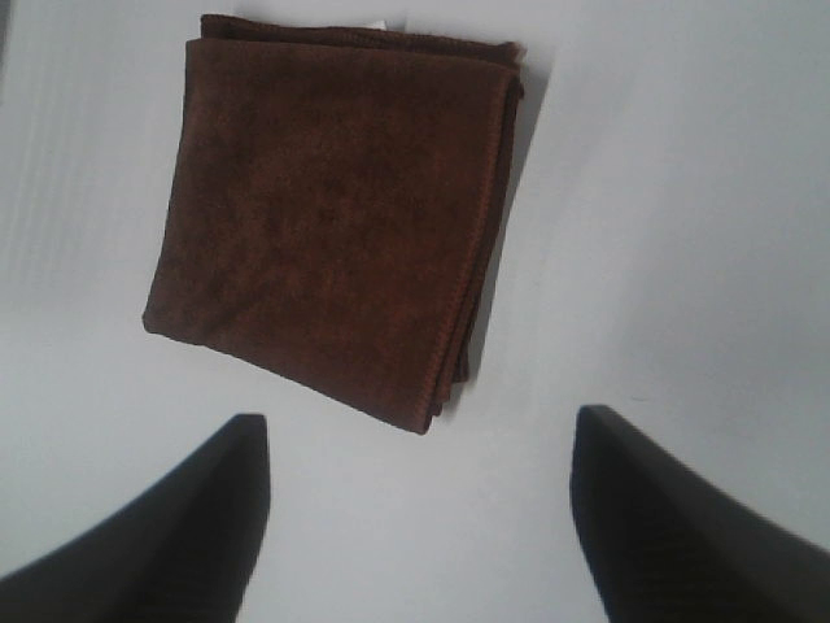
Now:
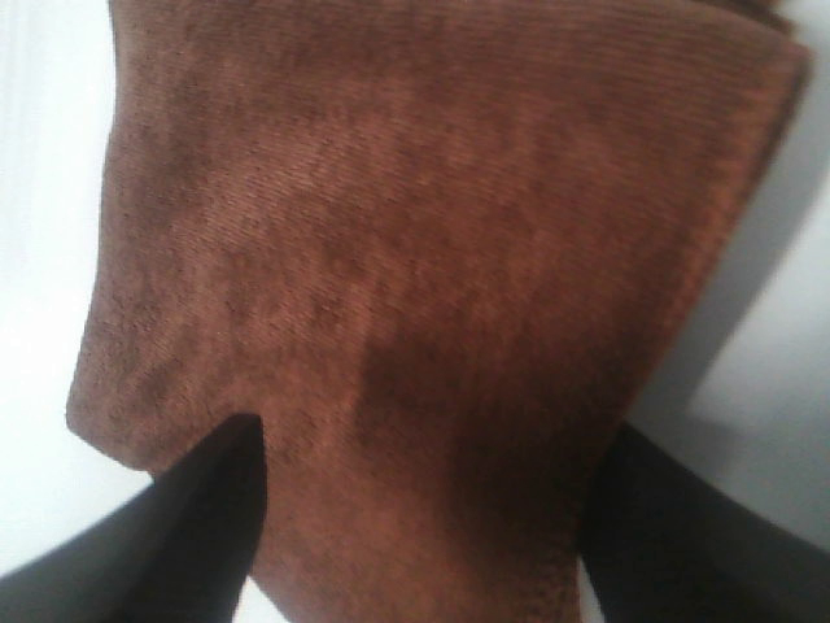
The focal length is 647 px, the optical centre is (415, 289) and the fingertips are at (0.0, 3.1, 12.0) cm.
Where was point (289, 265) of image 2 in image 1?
[305, 197]
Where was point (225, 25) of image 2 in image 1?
[272, 78]
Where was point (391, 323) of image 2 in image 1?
[362, 212]
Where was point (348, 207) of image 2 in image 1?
[338, 160]
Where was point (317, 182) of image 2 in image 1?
[321, 151]
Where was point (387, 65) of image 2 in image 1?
[359, 92]
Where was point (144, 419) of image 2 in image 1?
[208, 306]
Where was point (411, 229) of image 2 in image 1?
[371, 166]
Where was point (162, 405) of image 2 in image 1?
[220, 295]
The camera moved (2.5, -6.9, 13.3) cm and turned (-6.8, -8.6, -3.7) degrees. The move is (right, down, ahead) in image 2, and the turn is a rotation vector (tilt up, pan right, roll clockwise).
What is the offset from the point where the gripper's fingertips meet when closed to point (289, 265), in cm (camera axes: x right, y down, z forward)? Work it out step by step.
Same point in image 1: (305, 197)
Lens distortion: small
Without the rotation = (305, 197) rotated by (6.8, 8.6, 3.7) degrees = (410, 115)
Shift in y = 115 - 265 = -150 px
Pixels from centre = 115 - 289 = -174 px
Depth = (focal length · move down - pixels from centre · move ahead) / shift = (647 · (-6.9) - (-174) · 13.3) / (-150) = (-4464.3 - (-2314.2)) / (-150) = -2150.1 / (-150) = 14.3 cm
Right of the camera = (x - centre x) · depth / focal length = (289 - 415) · 14.3 / 647 = -2.8 cm
Down from the camera = (y - centre y) · depth / focal length = (265 - 289) · 14.3 / 647 = -0.5 cm
Offset = (right, down, depth) - fingertips = (-2.8, -0.5, 14.3) - (0.0, 3.1, 12.0) = (-2.8, -3.6, 2.3) cm
If I closed now, would that point be between the fingertips? no
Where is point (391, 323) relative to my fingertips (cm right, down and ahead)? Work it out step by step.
Same point in image 1: (362, 212)
Lens distortion: small
Without the rotation = (362, 212) rotated by (6.8, 8.6, 3.7) degrees = (467, 132)
Shift in y = 132 - 323 = -191 px
Pixels from centre = 132 - 289 = -157 px
Depth = (focal length · move down - pixels from centre · move ahead) / shift = (647 · (-6.9) - (-157) · 13.3) / (-191) = (-4464.3 - (-2088.1)) / (-191) = -2376.2 / (-191) = 12.4 cm
Right of the camera = (x - centre x) · depth / focal length = (391 - 415) · 12.4 / 647 = -0.5 cm
Down from the camera = (y - centre y) · depth / focal length = (323 - 289) · 12.4 / 647 = 0.7 cm
Offset = (right, down, depth) - fingertips = (-0.5, 0.7, 12.4) - (0.0, 3.1, 12.0) = (-0.5, -2.4, 0.4) cm
If I closed now, would that point be between the fingertips? no
